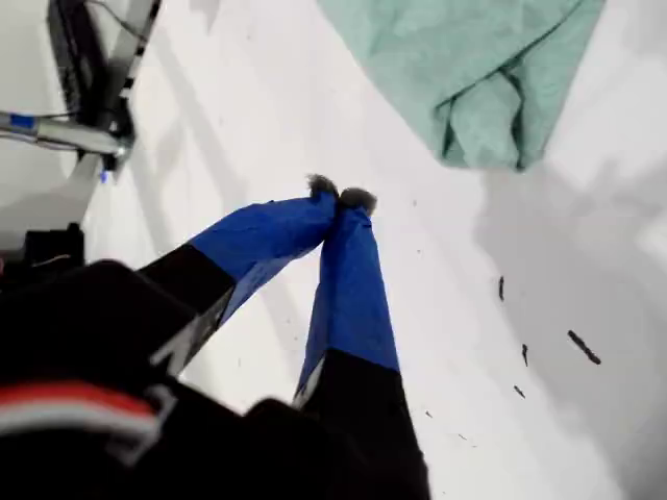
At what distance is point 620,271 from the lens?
0.671 feet

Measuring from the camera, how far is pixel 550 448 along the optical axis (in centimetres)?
22.2

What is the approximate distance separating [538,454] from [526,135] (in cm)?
14.2

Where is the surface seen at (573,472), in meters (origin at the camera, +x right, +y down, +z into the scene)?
(0.101, 0.092, 0.214)

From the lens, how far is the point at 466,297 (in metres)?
0.260

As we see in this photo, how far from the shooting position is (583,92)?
0.713ft

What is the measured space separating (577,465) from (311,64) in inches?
11.86

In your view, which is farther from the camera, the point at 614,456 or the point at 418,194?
the point at 418,194

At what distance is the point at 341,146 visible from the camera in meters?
0.344

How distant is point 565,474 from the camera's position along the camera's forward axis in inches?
8.52

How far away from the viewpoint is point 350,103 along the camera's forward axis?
1.108 feet

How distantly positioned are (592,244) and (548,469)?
0.323ft

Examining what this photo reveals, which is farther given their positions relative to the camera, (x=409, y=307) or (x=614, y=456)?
(x=409, y=307)

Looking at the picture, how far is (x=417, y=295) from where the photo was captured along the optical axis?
28.5cm

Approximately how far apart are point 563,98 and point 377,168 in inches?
4.63

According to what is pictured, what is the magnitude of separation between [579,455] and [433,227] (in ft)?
0.416

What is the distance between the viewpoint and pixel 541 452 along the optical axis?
0.225 meters

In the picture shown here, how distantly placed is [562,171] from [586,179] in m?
0.012

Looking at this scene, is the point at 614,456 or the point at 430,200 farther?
the point at 430,200

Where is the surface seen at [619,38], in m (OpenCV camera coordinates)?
(0.115, -0.085, 0.205)

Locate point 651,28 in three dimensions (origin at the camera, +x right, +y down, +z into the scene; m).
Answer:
(0.123, -0.085, 0.196)
